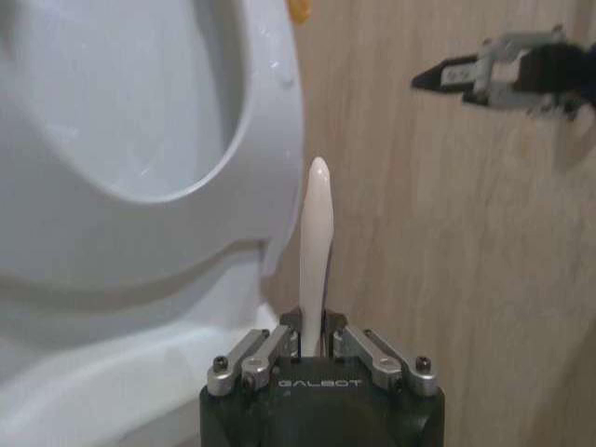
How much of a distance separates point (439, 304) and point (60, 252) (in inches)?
22.63

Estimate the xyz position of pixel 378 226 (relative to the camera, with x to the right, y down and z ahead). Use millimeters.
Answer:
(170, 0, 657)

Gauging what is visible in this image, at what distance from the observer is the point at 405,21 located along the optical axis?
0.628m

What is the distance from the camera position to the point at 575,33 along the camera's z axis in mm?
461

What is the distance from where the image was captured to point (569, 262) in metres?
0.454

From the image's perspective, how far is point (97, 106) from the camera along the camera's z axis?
0.283m

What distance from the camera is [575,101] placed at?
0.764 ft

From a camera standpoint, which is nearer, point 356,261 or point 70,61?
point 70,61

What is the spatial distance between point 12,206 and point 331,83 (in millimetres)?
660

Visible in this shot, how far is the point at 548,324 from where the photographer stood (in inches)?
18.45

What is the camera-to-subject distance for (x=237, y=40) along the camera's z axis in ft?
1.089

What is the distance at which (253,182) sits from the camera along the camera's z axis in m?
0.333

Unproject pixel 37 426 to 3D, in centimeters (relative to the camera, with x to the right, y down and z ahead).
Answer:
(-19.2, 11.0, 22.0)

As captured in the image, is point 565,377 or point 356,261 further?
point 356,261

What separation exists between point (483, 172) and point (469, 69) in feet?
1.154

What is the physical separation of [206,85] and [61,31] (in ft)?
0.445

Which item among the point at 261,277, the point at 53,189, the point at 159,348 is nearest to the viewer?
the point at 53,189
